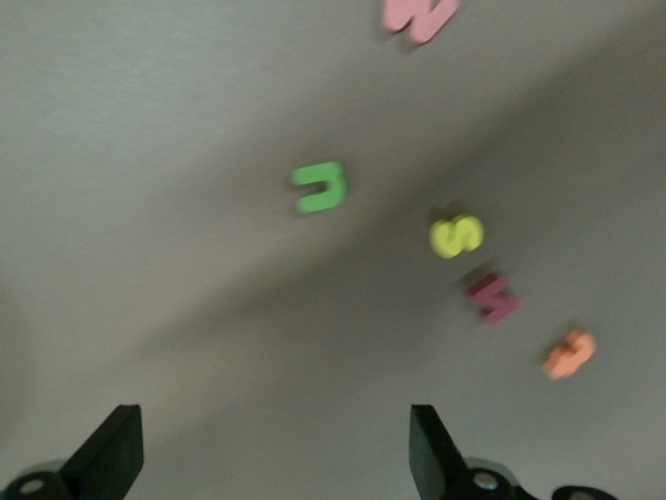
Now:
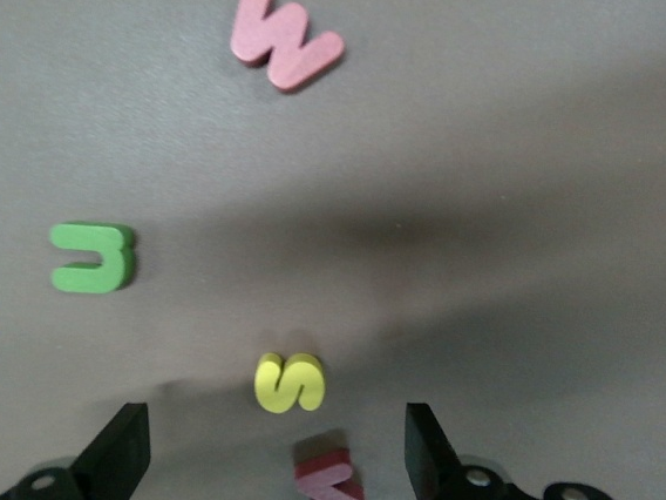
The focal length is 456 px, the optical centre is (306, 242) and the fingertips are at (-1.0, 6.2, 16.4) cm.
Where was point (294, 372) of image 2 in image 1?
[461, 226]
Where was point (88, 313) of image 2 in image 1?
[321, 225]
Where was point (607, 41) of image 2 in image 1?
out of view
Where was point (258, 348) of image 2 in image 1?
[430, 218]
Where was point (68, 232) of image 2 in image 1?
[303, 173]
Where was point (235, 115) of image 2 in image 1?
[390, 68]
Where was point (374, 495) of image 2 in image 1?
[520, 297]
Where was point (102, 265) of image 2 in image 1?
[329, 189]
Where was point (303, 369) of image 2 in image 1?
[467, 222]
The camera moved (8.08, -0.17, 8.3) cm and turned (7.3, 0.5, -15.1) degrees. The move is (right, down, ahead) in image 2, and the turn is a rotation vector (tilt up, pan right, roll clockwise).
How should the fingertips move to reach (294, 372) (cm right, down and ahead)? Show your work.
In image 1: (461, 226)
Lens distortion: small
Corrected for the turn = (461, 226) rotated by (-7.3, -0.5, 15.1) degrees = (449, 324)
Parallax in x = 449 - 294 = 155 px
Pixels from centre = 449 - 306 = 143 px
Depth = (focal length * move right - pixels from centre * move ahead) / parallax = (456 * 8.08 - 143 * 8.3) / 155 = (3684.48 - 1186.9) / 155 = 2497.58 / 155 = 16.1 cm
Right of the camera = (x - centre x) * depth / focal length = (294 - 306) * 16.1 / 456 = -0.4 cm
Down from the camera = (y - centre y) * depth / focal length = (372 - 242) * 16.1 / 456 = 4.6 cm
Offset = (right, down, depth) - fingertips = (-0.4, 4.6, 16.1) - (-1.0, 6.2, 16.4) = (0.6, -1.6, -0.3) cm
Would the fingertips close on that exact spot? maybe
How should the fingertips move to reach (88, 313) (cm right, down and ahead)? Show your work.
In image 1: (321, 225)
Lens distortion: small
Corrected for the turn = (321, 225) rotated by (-7.3, -0.5, 15.1) degrees = (313, 287)
Parallax in x = 313 - 88 = 225 px
Pixels from centre = 313 - 306 = 7 px
Depth = (focal length * move right - pixels from centre * move ahead) / parallax = (456 * 8.08 - 7 * 8.3) / 225 = (3684.48 - 58.1) / 225 = 3626.38 / 225 = 16.1 cm
Right of the camera = (x - centre x) * depth / focal length = (88 - 306) * 16.1 / 456 = -7.7 cm
Down from the camera = (y - centre y) * depth / focal length = (313 - 242) * 16.1 / 456 = 2.5 cm
Offset = (right, down, depth) - fingertips = (-7.7, 2.5, 16.1) - (-1.0, 6.2, 16.4) = (-6.7, -3.7, -0.3) cm
Would the fingertips close on that exact spot? no
